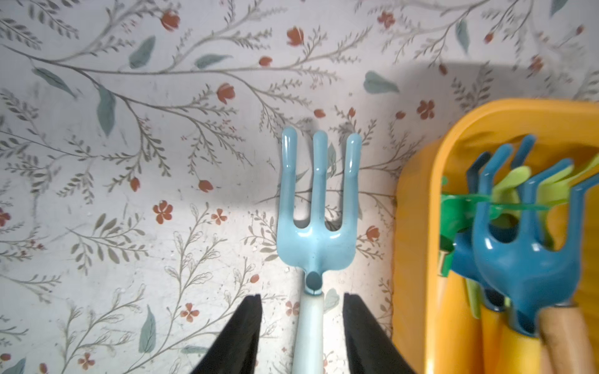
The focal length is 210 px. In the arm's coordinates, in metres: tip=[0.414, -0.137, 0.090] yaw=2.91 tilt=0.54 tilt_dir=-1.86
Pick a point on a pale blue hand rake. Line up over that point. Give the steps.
Pale blue hand rake: at (318, 223)
Spot straight below the gripper: (296, 263)
Gap right in the image ≈ 0.018 m
Gap up in the image ≈ 0.029 m
Image right, in the arm's axes = (cos(yaw), sin(yaw)) = (cos(2.91), sin(2.91)) = (-0.973, 0.230)
Image up, in the arm's axes = (-sin(yaw), cos(yaw)) = (-0.230, -0.973)
Move = gap right * image right + gap up * image up = 0.018 * (-0.973, 0.230) + 0.029 * (-0.230, -0.973) = (-0.024, -0.024) m
New position = tip + move = (0.414, -0.137) + (-0.024, -0.024) = (0.390, -0.161) m
Length of the move = sqrt((-0.024)^2 + (-0.024)^2) = 0.034 m
Lined up before moving (within 0.02 m)? 0.034 >= 0.02, so no
